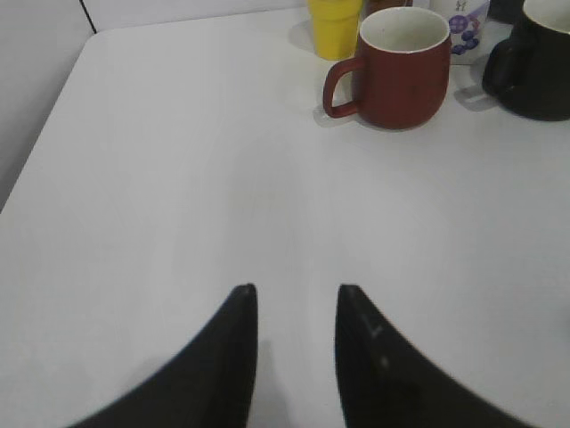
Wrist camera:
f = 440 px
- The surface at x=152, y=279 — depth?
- Depth: 0.337 metres.
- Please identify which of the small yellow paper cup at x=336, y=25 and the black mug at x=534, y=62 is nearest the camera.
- The black mug.
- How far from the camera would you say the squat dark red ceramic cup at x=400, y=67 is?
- Roughly 0.365 metres.
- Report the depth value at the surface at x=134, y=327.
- The surface at x=134, y=327 sits about 0.312 metres away.
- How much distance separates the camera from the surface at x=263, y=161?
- Roughly 0.410 metres.
